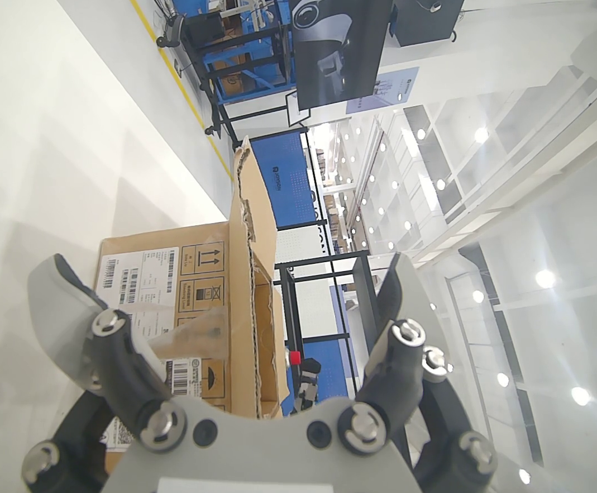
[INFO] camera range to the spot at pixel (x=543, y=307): 429.6 centimetres
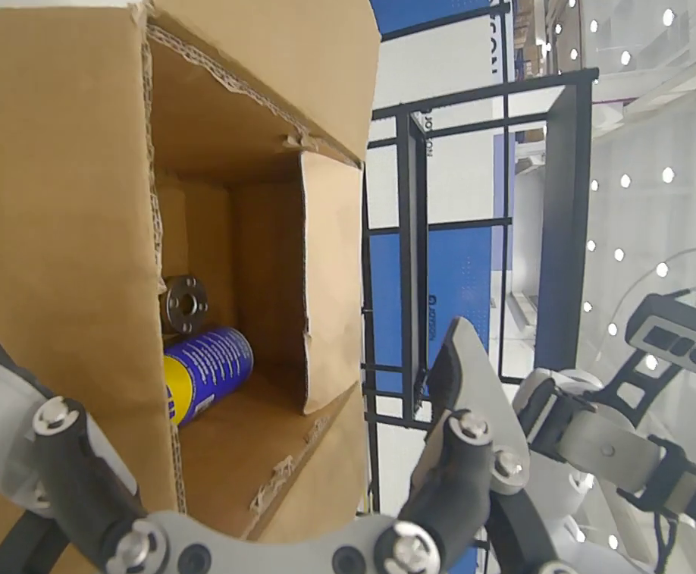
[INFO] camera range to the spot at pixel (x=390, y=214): 303.4 centimetres
